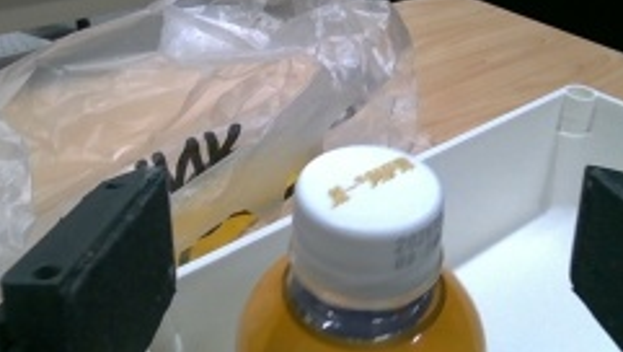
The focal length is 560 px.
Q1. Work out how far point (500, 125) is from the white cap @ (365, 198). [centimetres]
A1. 21.3 centimetres

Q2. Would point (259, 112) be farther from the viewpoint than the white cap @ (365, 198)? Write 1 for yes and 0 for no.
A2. 1

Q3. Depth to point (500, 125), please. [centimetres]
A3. 29.8 centimetres

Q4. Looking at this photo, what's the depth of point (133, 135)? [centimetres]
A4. 36.6 centimetres

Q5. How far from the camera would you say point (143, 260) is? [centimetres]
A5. 8.7 centimetres

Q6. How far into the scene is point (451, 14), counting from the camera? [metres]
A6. 0.667 metres

